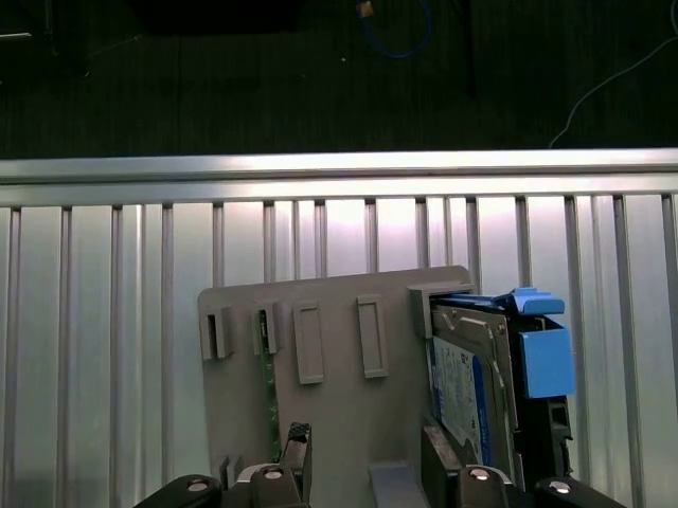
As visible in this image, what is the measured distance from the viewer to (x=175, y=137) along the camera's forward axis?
1123mm

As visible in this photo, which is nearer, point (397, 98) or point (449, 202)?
point (449, 202)

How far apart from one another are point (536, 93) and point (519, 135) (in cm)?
13.2

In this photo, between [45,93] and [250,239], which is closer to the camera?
[250,239]

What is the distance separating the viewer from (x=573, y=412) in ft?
1.05

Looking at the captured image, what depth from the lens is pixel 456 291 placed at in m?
0.29

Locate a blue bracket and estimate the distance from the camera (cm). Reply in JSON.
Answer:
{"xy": [542, 357], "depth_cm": 16.5}

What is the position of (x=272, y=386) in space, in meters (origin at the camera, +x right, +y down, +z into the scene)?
(-0.048, 0.091, 0.299)

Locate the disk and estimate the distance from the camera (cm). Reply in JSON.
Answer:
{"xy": [470, 377], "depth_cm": 21.5}

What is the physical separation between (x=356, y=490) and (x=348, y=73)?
1.07 meters

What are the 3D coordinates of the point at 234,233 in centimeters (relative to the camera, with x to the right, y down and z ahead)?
(-8.1, -2.0, 32.3)

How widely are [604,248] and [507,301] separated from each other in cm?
21.0

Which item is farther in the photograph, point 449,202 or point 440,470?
point 449,202

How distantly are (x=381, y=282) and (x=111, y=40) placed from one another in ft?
4.02

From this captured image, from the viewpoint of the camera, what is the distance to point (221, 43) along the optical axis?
1141 millimetres

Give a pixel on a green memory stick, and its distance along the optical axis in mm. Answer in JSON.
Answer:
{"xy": [271, 386], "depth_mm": 297}

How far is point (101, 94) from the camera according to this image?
3.715ft

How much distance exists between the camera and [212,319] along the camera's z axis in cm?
29.7

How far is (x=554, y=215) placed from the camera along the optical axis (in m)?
0.33

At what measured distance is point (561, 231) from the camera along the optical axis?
12.95 inches

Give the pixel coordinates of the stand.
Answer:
[318, 423]
